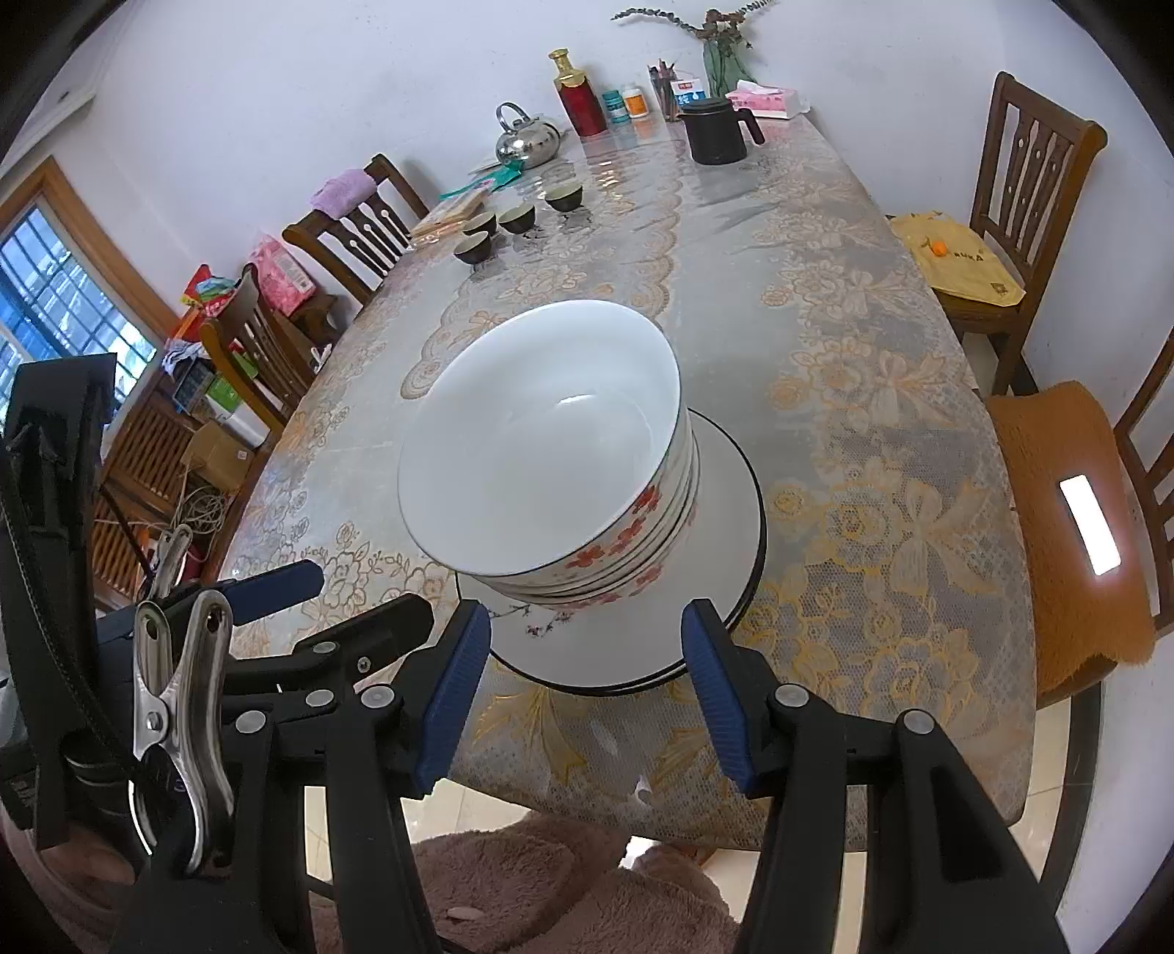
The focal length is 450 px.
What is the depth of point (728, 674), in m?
0.086
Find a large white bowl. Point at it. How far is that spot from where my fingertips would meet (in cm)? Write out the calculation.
Where the fingertips would meet: pixel (592, 616), depth: about 12.9 cm
Large white bowl: pixel (548, 425), depth: about 20.4 cm
Forward = object depth - fingertip depth = 20.4 - 12.9 = 7.5 cm
Right of the fingertips: about -2.0 cm
Down from the fingertips: about -6.7 cm
Total distance = sqrt(forward^2 + right^2 + down^2) = sqrt(7.5^2 + (-2.0)^2 + (-6.7)^2) = 10.3 cm
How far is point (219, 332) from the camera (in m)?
0.636
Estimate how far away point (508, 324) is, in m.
0.203
